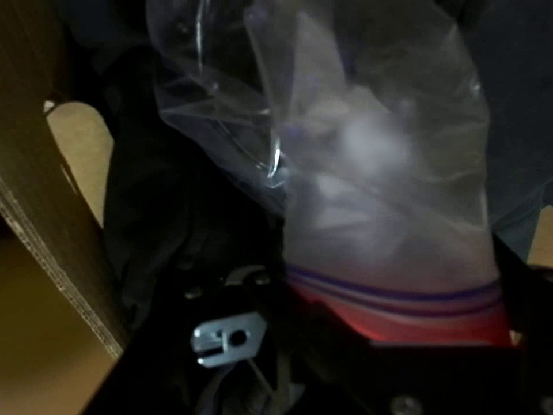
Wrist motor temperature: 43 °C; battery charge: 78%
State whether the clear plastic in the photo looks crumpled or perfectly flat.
The clear plastic looks crumpled.
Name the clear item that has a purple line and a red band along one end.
A zip-top plastic bag
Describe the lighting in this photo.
The lighting is dim, with large parts of the photo in dark shadow.
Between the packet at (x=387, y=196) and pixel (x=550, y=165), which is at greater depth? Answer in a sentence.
In this photo, of the packet at (x=387, y=196) and pixel (x=550, y=165), the more distant one is pixel (x=550, y=165).
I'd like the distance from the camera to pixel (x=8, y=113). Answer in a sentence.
From the lens, pixel (x=8, y=113) is about 0.174 m away.
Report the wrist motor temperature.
The wrist motor temperature is 43 °C.
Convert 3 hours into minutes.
180 minutes
